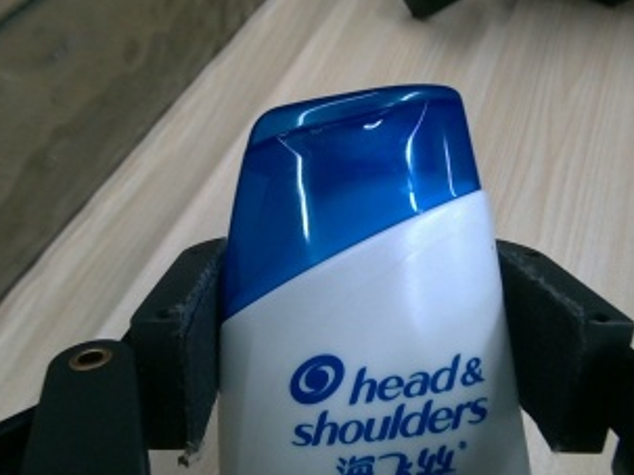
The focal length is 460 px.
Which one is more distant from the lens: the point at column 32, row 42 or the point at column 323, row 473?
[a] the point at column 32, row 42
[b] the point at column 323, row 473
a
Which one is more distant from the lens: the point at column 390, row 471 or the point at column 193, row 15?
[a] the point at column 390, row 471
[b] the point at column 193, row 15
b
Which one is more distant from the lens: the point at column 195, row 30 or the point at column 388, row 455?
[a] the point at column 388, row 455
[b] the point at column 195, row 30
b
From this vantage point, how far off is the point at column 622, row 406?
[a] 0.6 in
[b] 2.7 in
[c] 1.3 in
b
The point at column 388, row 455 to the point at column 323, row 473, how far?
0.4 in
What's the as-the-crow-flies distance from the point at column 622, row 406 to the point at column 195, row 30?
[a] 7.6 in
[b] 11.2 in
a
